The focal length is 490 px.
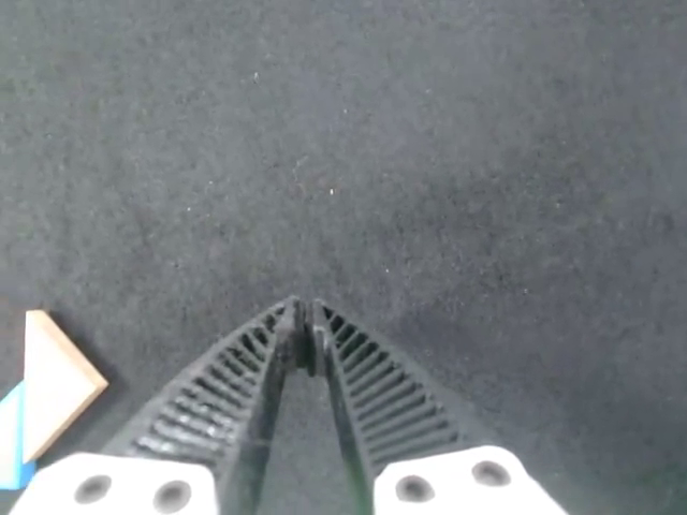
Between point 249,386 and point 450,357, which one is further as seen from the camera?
point 450,357

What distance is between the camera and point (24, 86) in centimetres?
17.8

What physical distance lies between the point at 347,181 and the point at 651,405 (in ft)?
0.365

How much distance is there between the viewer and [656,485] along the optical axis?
0.139 meters

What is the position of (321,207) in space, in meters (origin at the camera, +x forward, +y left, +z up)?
(0.159, 0.005, 0.014)

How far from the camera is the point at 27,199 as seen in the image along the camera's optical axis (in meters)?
0.173

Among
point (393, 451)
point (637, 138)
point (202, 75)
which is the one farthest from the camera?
point (202, 75)

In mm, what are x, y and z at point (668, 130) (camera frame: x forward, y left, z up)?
(147, -100, 36)

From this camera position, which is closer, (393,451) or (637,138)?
(393,451)

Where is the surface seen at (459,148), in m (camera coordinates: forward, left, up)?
(0.155, -0.039, 0.032)

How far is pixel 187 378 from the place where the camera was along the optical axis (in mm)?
97

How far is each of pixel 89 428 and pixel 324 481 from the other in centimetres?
8.0

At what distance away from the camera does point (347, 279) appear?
0.510 feet

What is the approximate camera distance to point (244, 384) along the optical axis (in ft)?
0.317

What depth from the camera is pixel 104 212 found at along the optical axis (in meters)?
0.169

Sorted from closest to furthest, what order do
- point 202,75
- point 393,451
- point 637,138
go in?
point 393,451
point 637,138
point 202,75

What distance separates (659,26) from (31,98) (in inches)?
8.36

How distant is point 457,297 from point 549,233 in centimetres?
3.4

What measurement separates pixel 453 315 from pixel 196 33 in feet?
0.423

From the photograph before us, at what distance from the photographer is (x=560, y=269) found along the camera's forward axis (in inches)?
5.81

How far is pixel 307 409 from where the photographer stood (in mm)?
153

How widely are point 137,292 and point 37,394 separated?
4.4 centimetres

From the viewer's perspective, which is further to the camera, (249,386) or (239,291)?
(239,291)
